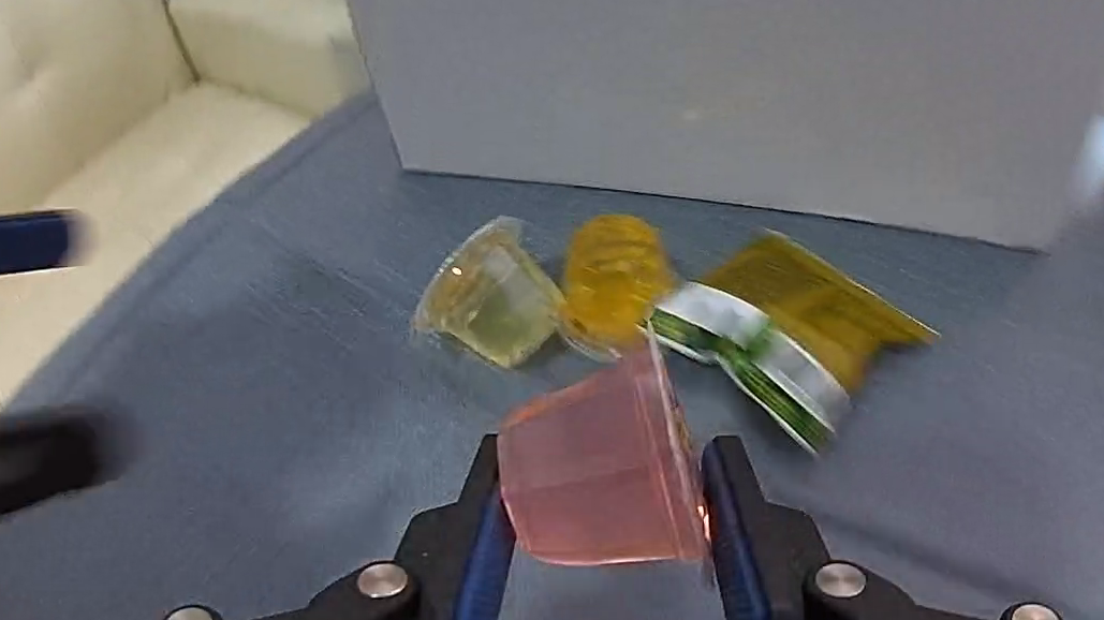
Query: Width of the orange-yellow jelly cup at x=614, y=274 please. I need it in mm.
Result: 33 mm
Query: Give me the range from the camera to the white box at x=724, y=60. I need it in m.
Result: 0.211 m
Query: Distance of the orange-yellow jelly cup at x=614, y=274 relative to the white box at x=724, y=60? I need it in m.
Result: 0.081 m
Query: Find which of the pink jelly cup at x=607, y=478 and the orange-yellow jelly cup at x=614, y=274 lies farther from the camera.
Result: The orange-yellow jelly cup
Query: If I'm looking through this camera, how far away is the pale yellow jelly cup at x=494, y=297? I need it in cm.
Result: 19.9 cm
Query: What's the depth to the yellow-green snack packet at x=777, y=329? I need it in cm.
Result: 18.5 cm
